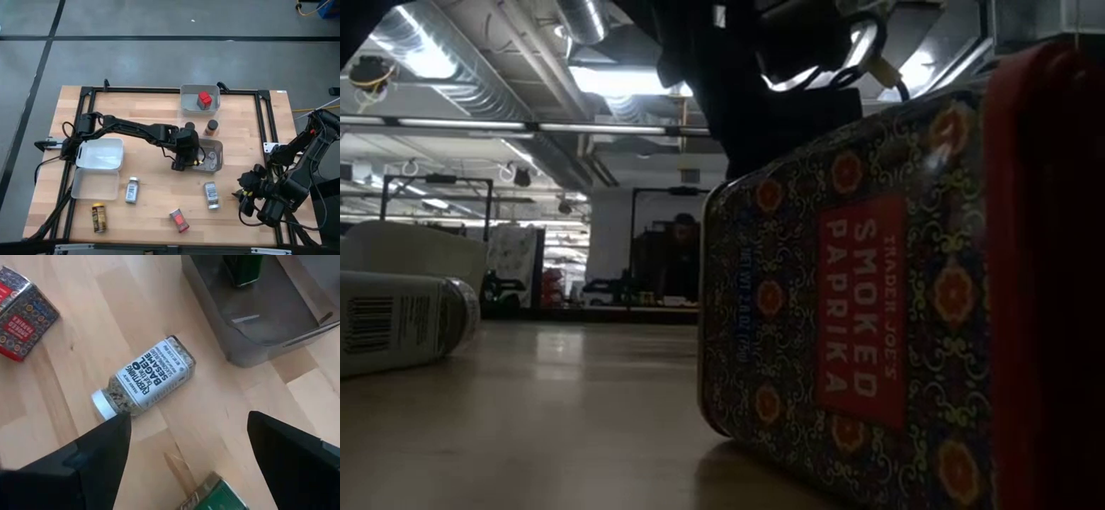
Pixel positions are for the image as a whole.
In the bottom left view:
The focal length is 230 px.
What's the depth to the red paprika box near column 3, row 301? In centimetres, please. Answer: Approximately 23.2 cm.
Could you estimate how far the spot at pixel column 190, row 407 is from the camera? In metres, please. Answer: Approximately 0.261 m.
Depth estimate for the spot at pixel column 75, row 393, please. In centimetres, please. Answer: Approximately 27.2 cm.
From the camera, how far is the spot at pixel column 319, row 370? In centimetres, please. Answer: Approximately 26.4 cm.
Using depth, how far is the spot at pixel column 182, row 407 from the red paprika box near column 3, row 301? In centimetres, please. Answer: Approximately 21.5 cm.
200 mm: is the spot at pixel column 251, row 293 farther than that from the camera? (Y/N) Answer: Y.
